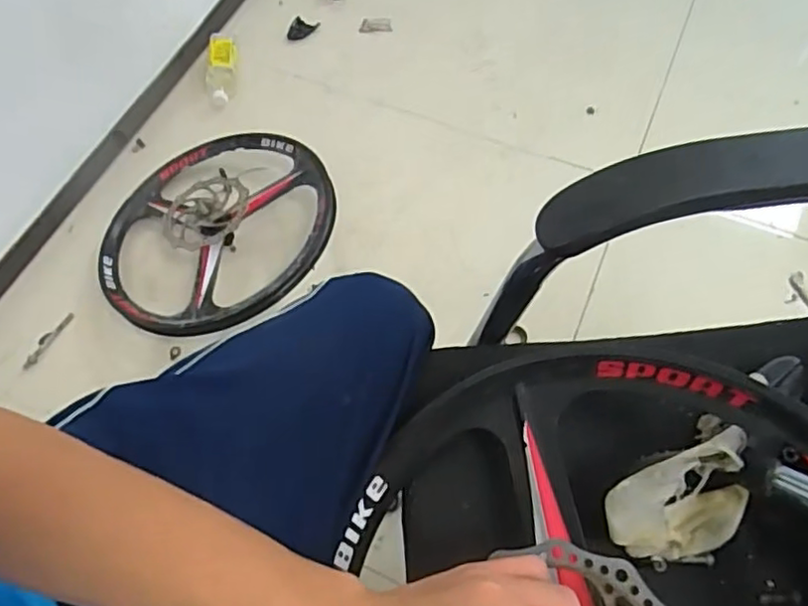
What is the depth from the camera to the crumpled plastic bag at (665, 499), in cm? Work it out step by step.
Opposite edges: (608, 531), (743, 465)
True span across the line of sight ~ 10.7 cm
Apparent span = sqrt((743 - 608)**2 + (531 - 465)**2) = 150 px
Focal length ~ 640 px
Distance from the camera = focal length * true span / apparent span = 640 * 10.7 / 150 = 45.7 cm
